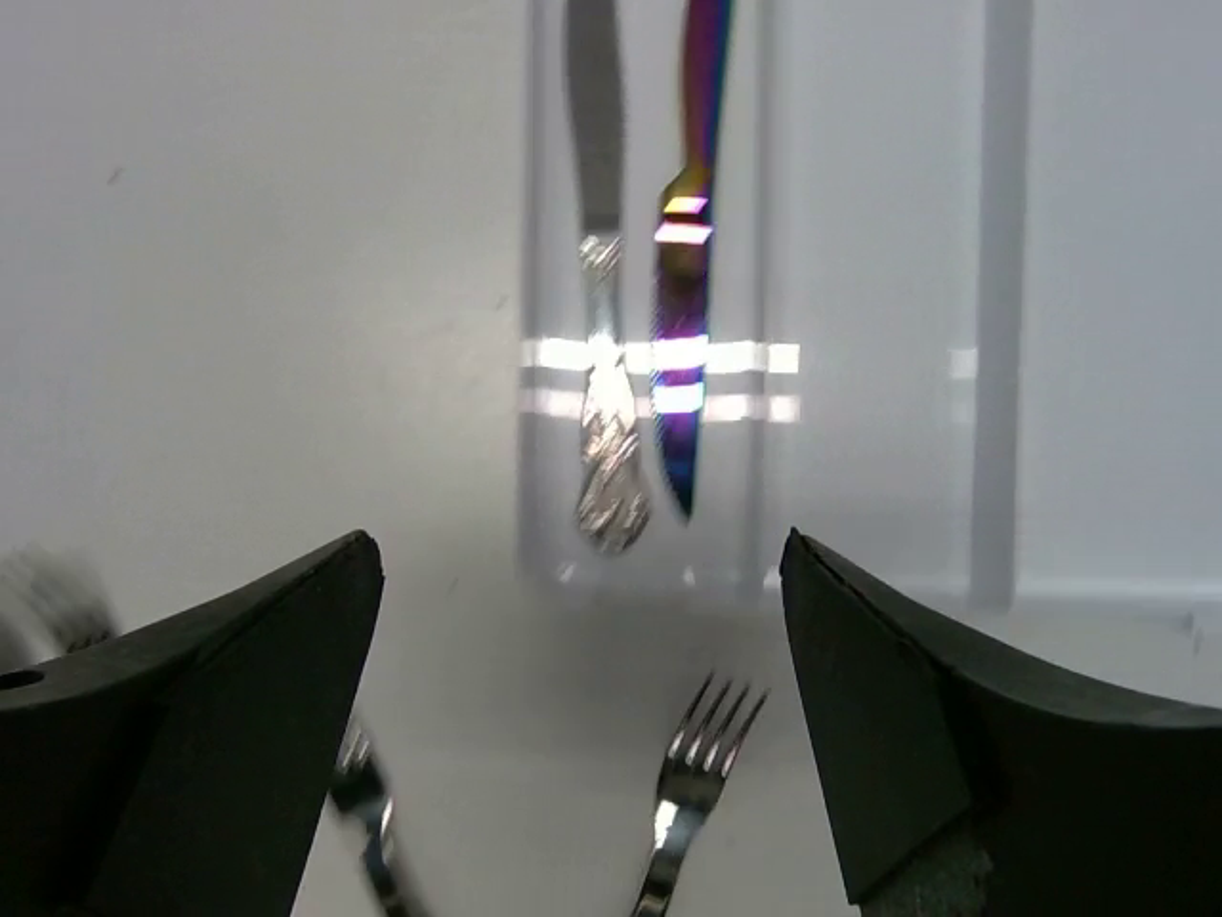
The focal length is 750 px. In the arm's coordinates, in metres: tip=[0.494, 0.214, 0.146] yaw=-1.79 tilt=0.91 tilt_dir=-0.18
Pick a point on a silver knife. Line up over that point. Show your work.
Silver knife: pixel (613, 505)
Where the gripper would land: (611, 524)
Offset right in the picture ≈ 0.001 m
Offset up in the picture ≈ 0.007 m
Picture right, in the arm's axes = (cos(yaw), sin(yaw)) = (cos(-1.79), sin(-1.79)) = (-0.217, -0.976)
Picture up, in the arm's axes = (-sin(yaw), cos(yaw)) = (0.976, -0.217)
Move = offset right × picture right + offset up × picture up = 0.001 × (-0.217, -0.976) + 0.007 × (0.976, -0.217) = (0.007, -0.002) m
Target = tip + move = (0.494, 0.214) + (0.007, -0.002) = (0.501, 0.212) m
Distance to move = √(0.007² + (-0.002)²) = 0.007 m
Lined up already (within 0.02 m)? 0.007 < 0.02, so yes
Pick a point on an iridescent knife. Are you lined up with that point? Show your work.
Iridescent knife: pixel (684, 228)
Where the gripper would land: (611, 524)
Offset right in the picture ≈ 0.026 m
Offset up in the picture ≈ 0.106 m
Picture right, in the arm's axes = (cos(yaw), sin(yaw)) = (cos(-1.79), sin(-1.79)) = (-0.217, -0.976)
Picture up, in the arm's axes = (-sin(yaw), cos(yaw)) = (0.976, -0.217)
Move = offset right × picture right + offset up × picture up = 0.026 × (-0.217, -0.976) + 0.106 × (0.976, -0.217) = (0.098, -0.048) m
Target = tip + move = (0.494, 0.214) + (0.098, -0.048) = (0.592, 0.166) m
Distance to move = √(0.098² + (-0.048)²) = 0.109 m
Lined up (within 0.02 m)? 0.109 ≥ 0.02, so no
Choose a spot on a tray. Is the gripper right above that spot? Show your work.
Tray: pixel (969, 319)
Where the gripper would land: (611, 524)
Offset right in the picture ≈ 0.126 m
Offset up in the picture ≈ 0.074 m
Picture right, in the arm's axes = (cos(yaw), sin(yaw)) = (cos(-1.79), sin(-1.79)) = (-0.217, -0.976)
Picture up, in the arm's axes = (-sin(yaw), cos(yaw)) = (0.976, -0.217)
Move = offset right × picture right + offset up × picture up = 0.126 × (-0.217, -0.976) + 0.074 × (0.976, -0.217) = (0.045, -0.139) m
Target = tip + move = (0.494, 0.214) + (0.045, -0.139) = (0.539, 0.075) m
Distance to move = √(0.045² + (-0.139)²) = 0.146 m
Lined up (within 0.02 m)? 0.146 ≥ 0.02, so no
